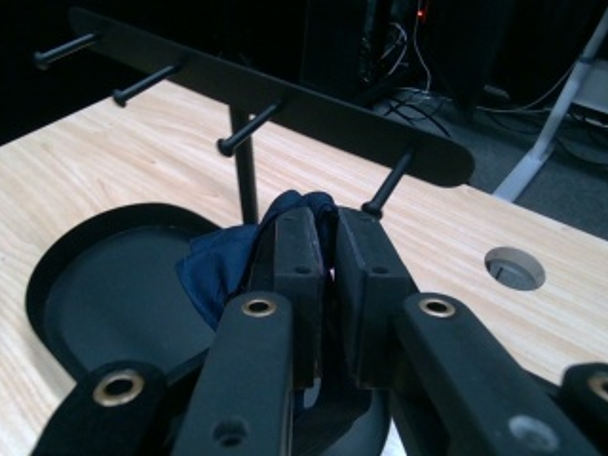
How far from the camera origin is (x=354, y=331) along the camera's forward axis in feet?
0.263

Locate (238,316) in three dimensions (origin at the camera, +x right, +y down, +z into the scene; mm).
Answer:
(-11, 15, 68)

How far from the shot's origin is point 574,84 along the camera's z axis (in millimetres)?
1305

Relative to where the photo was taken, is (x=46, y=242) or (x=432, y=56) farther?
(x=432, y=56)

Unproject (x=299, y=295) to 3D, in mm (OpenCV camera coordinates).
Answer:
(-1, 13, 77)

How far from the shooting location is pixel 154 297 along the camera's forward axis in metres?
0.333

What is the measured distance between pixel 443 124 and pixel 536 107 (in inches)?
15.34

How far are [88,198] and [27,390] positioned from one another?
206 millimetres

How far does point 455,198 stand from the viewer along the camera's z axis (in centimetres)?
42.8

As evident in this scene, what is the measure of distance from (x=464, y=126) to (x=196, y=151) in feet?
4.897

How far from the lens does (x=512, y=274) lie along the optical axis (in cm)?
37.2

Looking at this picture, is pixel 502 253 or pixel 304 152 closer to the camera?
pixel 502 253

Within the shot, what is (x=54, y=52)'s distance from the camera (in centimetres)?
22.0

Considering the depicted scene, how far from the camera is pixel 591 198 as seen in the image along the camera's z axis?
4.630ft

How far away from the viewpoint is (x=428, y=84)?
1827mm

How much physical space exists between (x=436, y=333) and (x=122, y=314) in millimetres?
310

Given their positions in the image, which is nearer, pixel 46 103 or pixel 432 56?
pixel 46 103

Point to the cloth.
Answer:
[221,261]
